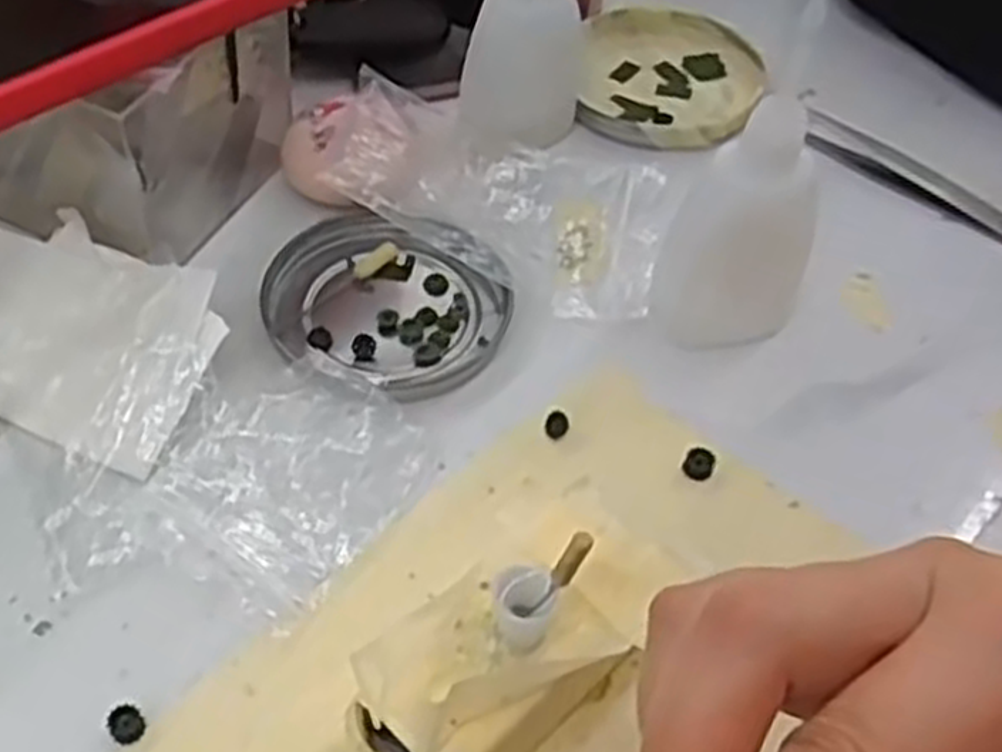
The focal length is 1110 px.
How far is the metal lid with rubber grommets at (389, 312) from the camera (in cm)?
36.2
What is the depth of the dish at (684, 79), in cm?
43.6
